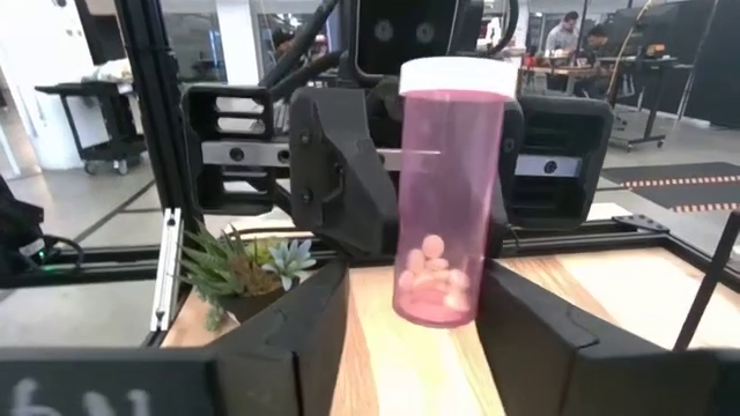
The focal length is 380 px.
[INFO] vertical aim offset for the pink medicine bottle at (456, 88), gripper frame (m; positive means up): 0.05
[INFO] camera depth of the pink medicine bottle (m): 0.08
